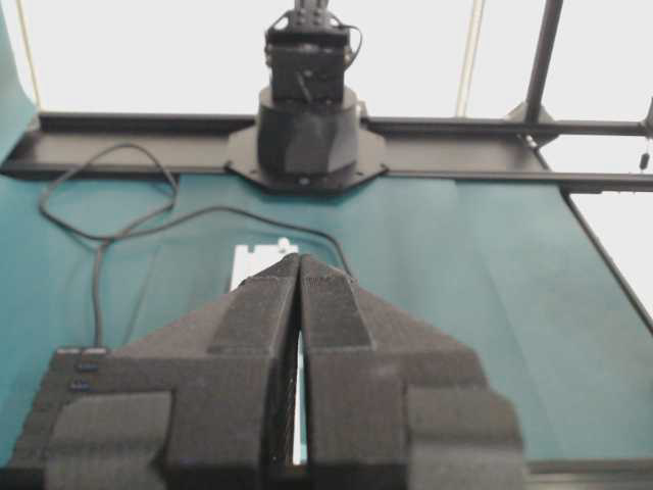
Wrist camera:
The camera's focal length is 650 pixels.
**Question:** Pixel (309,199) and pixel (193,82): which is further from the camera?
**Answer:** pixel (193,82)

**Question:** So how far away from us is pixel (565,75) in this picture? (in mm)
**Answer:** 1025

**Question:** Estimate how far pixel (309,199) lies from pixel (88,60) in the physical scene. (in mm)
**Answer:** 496

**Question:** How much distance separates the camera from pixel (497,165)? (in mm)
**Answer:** 876

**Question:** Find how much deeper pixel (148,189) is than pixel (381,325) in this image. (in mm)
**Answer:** 700

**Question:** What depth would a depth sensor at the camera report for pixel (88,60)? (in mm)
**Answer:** 1029

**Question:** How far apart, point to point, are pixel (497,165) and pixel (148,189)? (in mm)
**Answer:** 459

